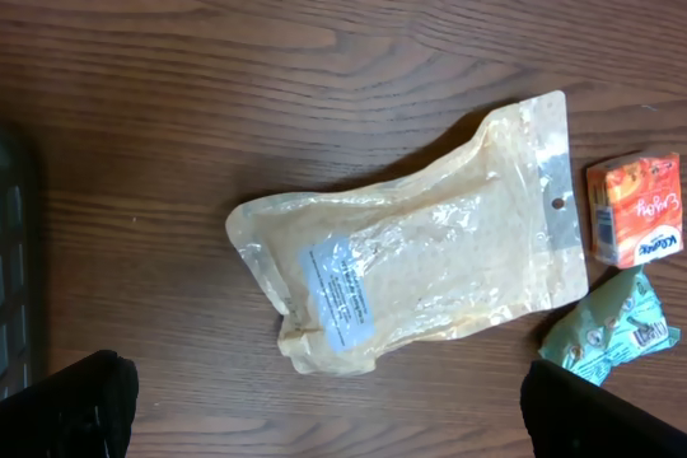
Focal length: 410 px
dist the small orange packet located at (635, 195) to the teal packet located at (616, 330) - 3.9 inches
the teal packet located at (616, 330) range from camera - 11.8 inches
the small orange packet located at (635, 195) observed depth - 11.1 inches
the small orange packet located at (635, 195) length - 3.1 inches
